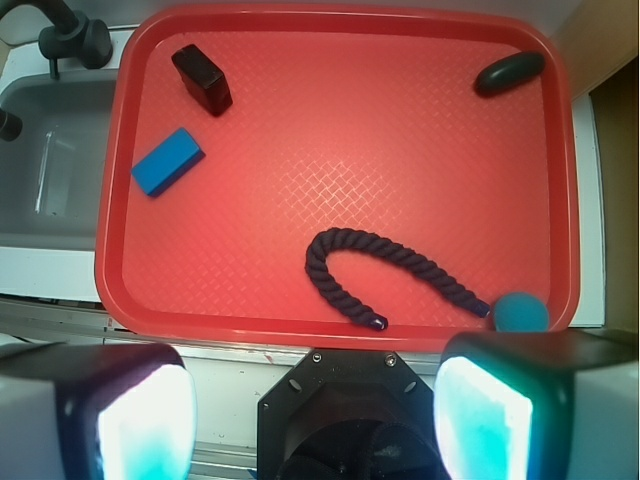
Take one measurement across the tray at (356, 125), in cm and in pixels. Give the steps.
Real span ≈ 43.3 cm
Opposite edges: (105, 167), (575, 186)
Span in the image = √((575 − 105)² + (186 − 167)²) = 470 px
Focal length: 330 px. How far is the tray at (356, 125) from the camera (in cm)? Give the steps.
Depth = focal length × real span / span in the image = 330 × 43.3 / 470 = 30.4 cm
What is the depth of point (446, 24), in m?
0.306
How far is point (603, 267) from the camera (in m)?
0.301
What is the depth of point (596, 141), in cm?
31.0
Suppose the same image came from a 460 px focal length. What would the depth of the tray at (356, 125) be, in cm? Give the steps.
Depth = focal length × real span / span in the image = 460 × 43.3 / 470 = 42.4 cm
